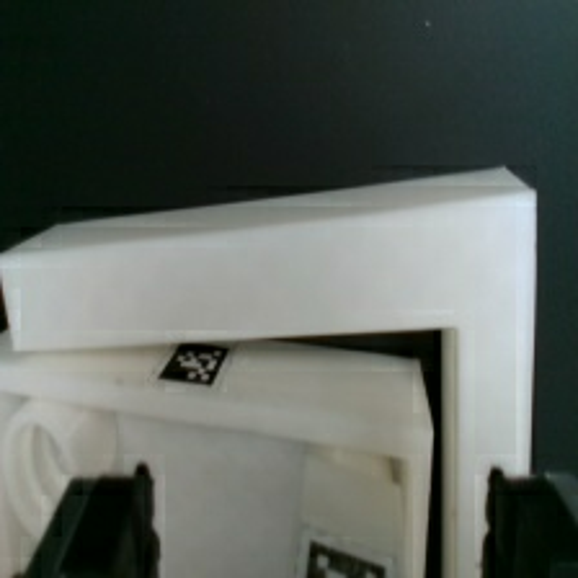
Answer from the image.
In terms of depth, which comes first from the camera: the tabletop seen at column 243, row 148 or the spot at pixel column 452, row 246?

the spot at pixel column 452, row 246

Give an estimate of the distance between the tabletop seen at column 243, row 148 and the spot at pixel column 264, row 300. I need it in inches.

approx. 1.5 in

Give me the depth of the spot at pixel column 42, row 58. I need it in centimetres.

approx. 15.5 cm

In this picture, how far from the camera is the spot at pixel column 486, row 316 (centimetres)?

approx. 11.4 cm

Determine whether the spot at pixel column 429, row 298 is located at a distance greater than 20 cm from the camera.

no

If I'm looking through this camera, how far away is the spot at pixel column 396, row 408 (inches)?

approx. 5.0 in

